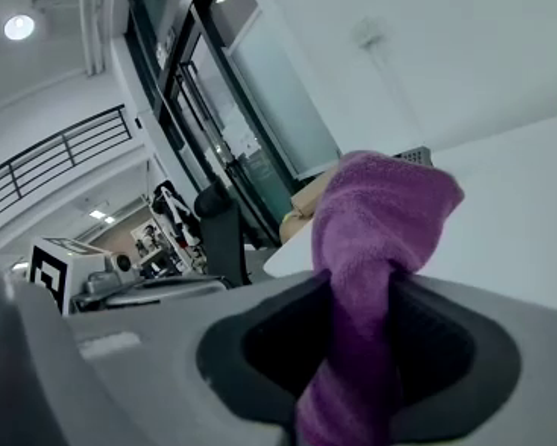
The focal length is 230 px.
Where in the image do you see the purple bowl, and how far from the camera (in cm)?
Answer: I can't tell, because I don't see any purple bowl.
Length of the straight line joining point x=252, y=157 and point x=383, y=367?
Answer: Roughly 225.5 centimeters
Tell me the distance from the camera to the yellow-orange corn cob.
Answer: The camera can't see the yellow-orange corn cob from here.
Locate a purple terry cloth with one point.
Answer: x=375, y=219
